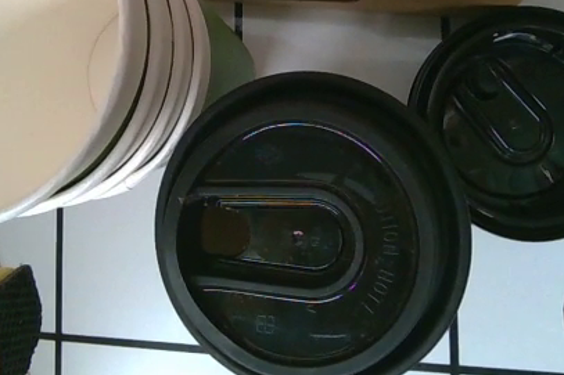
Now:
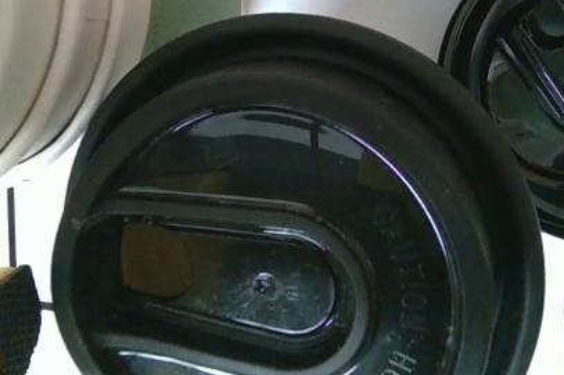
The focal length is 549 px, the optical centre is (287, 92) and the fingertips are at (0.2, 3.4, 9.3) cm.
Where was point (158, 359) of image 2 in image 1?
[229, 292]
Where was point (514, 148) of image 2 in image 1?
[466, 174]
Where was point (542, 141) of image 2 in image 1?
[486, 169]
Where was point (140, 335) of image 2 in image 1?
[217, 276]
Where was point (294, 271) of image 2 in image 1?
[316, 227]
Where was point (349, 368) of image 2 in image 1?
[352, 284]
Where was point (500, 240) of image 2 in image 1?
[444, 210]
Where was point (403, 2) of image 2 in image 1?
[378, 71]
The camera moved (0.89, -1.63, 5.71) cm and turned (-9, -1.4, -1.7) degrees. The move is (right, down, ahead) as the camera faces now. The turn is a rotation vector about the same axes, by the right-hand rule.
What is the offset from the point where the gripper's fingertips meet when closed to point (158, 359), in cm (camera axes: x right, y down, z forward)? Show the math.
Same point in image 1: (229, 292)
Lens distortion: small
Without the rotation = (229, 292) rotated by (9, 1.4, 1.7) degrees = (240, 197)
Shift in y = 197 - 359 = -162 px
Pixels from centre = 197 - 92 = 105 px
Depth = (focal length × move down - pixels from centre × move ahead) / shift = (549 × (-1.63) - 105 × 5.71) / (-162) = (-894.87 - 599.55) / (-162) = -1494.42 / (-162) = 9.2 cm
Right of the camera = (x - centre x) × depth / focal length = (158 - 287) × 9.2 / 549 = -2.2 cm
Down from the camera = (y - centre y) × depth / focal length = (359 - 92) × 9.2 / 549 = 4.5 cm
Offset = (right, down, depth) - fingertips = (-2.2, 4.5, 9.2) - (0.2, 3.4, 9.3) = (-2.4, 1.1, -0.1) cm
Would closing now pinch that exact spot? maybe
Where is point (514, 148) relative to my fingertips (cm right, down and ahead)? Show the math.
Same point in image 1: (466, 174)
Lens distortion: small
Without the rotation = (466, 174) rotated by (9, 1.4, 1.7) degrees = (478, 93)
Shift in y = 93 - 148 = -55 px
Pixels from centre = 93 - 92 = 1 px
Depth = (focal length × move down - pixels from centre × move ahead) / shift = (549 × (-1.63) - 1 × 5.71) / (-55) = (-894.87 - 5.71) / (-55) = -900.58 / (-55) = 16.4 cm
Right of the camera = (x - centre x) × depth / focal length = (514 - 287) × 16.4 / 549 = 6.8 cm
Down from the camera = (y - centre y) × depth / focal length = (148 - 92) × 16.4 / 549 = 1.7 cm
Offset = (right, down, depth) - fingertips = (6.8, 1.7, 16.4) - (0.2, 3.4, 9.3) = (6.6, -1.7, 7.1) cm
Would closing now pinch that exact spot? no
